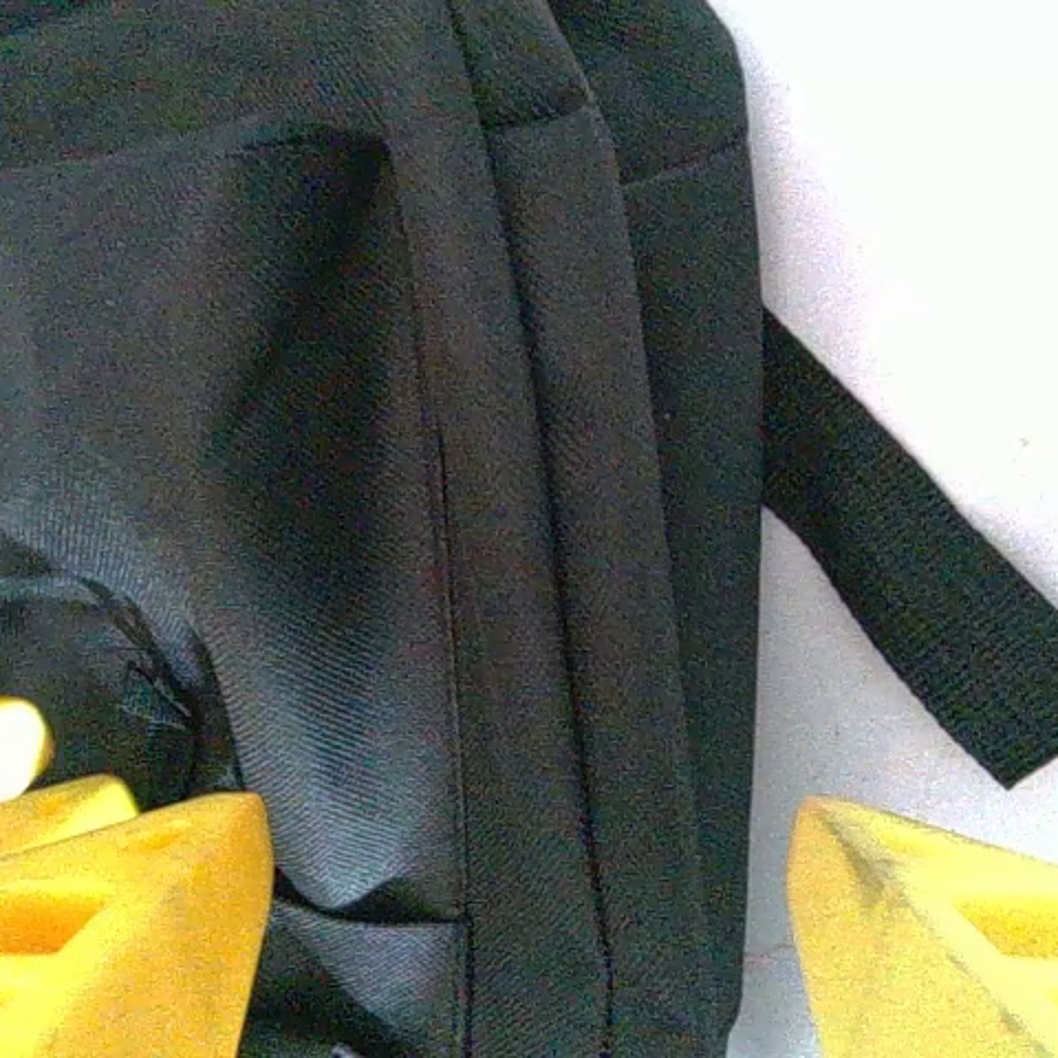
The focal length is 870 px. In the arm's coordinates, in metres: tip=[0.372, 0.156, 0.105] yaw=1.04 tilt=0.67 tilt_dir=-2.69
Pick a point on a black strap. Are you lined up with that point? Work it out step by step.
Black strap: at (1003, 673)
Spot straight below the gripper: (751, 680)
Offset right in the image ~ 0.038 m
Offset up in the image ~ 0.004 m
Image right, in the arm's axes = (cos(yaw), sin(yaw)) = (cos(1.04), sin(1.04)) = (0.506, 0.862)
Image up, in the arm's axes = (-sin(yaw), cos(yaw)) = (-0.862, 0.506)
Move = offset right * image right + offset up * image up = 0.038 * (0.506, 0.862) + 0.004 * (-0.862, 0.506) = (0.016, 0.035) m
New position = tip + move = (0.372, 0.156) + (0.016, 0.035) = (0.388, 0.191) m
Distance to move = sqrt(0.016**2 + 0.035**2) = 0.038 m
Lined up (within 0.02 m)? 0.038 >= 0.02, so no
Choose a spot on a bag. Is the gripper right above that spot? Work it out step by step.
Bag: at (289, 406)
Spot straight below the gripper: (751, 680)
Offset right in the image ~ -0.058 m
Offset up in the image ~ 0.047 m
Image right, in the arm's axes = (cos(yaw), sin(yaw)) = (cos(1.04), sin(1.04)) = (0.506, 0.862)
Image up, in the arm's axes = (-sin(yaw), cos(yaw)) = (-0.862, 0.506)
Move = offset right * image right + offset up * image up = -0.058 * (0.506, 0.862) + 0.047 * (-0.862, 0.506) = (-0.070, -0.026) m
New position = tip + move = (0.372, 0.156) + (-0.070, -0.026) = (0.302, 0.130) m
Distance to move = sqrt((-0.070)**2 + (-0.026)**2) = 0.075 m
Lined up (within 0.02 m)? 0.075 >= 0.02, so no
